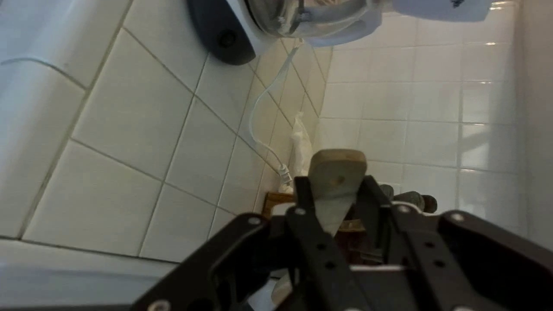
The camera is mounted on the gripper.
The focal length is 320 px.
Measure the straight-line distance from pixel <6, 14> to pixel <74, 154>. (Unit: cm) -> 11.9 cm
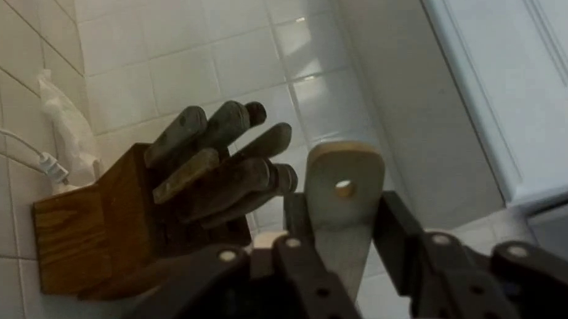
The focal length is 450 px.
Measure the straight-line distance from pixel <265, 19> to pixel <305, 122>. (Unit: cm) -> 19.6 cm
